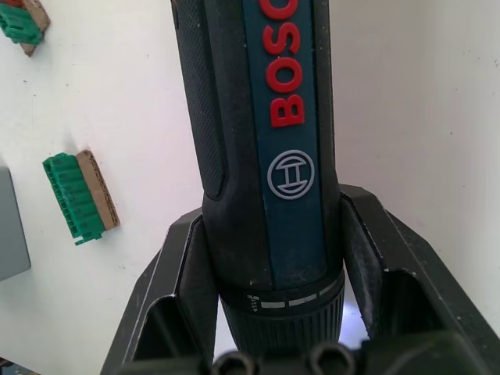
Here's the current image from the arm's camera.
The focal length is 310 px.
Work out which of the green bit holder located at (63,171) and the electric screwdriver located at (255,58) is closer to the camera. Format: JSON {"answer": "electric screwdriver"}
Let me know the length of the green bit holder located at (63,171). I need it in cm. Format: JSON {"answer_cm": 4.9}
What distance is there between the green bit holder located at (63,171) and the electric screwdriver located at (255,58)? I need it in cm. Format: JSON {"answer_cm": 14.4}
